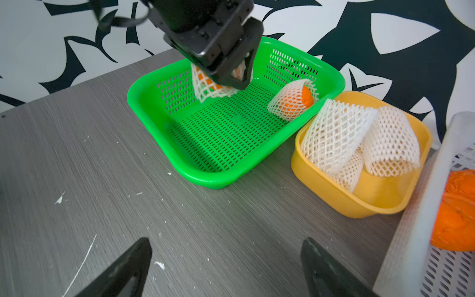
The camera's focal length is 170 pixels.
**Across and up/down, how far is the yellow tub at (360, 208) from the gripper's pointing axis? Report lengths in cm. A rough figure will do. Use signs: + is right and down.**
[18, 8]

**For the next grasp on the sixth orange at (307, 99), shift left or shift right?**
right

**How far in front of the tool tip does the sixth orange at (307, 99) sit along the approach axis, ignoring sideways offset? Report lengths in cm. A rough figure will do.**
27

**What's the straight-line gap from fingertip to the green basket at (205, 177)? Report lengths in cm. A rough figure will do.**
11

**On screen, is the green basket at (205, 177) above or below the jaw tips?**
above

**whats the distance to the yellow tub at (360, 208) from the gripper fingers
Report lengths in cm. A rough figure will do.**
22

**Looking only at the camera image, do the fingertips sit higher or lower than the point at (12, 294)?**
higher

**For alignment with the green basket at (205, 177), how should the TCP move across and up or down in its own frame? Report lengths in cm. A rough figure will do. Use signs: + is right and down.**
[-3, 3]

